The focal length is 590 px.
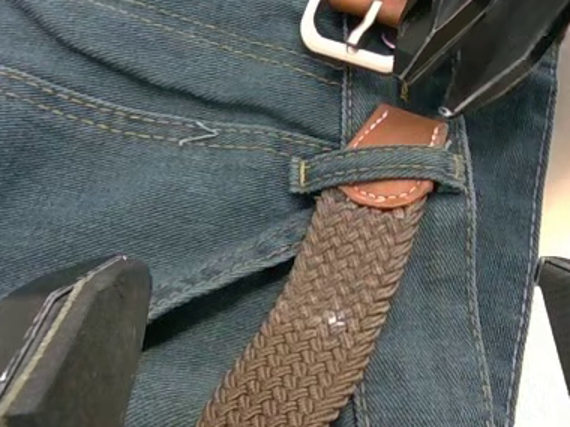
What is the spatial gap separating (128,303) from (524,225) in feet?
0.43

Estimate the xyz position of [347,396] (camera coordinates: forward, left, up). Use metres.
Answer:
(0.134, -0.014, -0.042)

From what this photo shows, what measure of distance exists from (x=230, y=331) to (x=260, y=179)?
0.04 m

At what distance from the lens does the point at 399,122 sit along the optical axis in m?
0.18

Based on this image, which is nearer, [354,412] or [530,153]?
[354,412]

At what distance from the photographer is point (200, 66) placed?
186 mm

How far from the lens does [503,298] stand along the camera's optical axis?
16.7cm

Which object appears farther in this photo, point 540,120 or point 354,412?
point 540,120

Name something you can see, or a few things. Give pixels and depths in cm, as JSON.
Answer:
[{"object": "silver buckle", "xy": [312, 23], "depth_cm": 19.4}, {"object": "braided belt", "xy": [288, 403], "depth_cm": 13.2}]

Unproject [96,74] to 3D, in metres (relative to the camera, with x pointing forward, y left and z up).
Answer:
(0.183, 0.057, 0.042)

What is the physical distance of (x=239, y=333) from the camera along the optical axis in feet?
0.51

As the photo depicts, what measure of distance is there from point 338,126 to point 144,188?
61 millimetres

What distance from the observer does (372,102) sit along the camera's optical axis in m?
0.18

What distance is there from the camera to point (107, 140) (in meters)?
0.17

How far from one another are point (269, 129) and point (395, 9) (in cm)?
5.6

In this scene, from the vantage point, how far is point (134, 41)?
0.19 metres

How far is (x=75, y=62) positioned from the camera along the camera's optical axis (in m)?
0.18
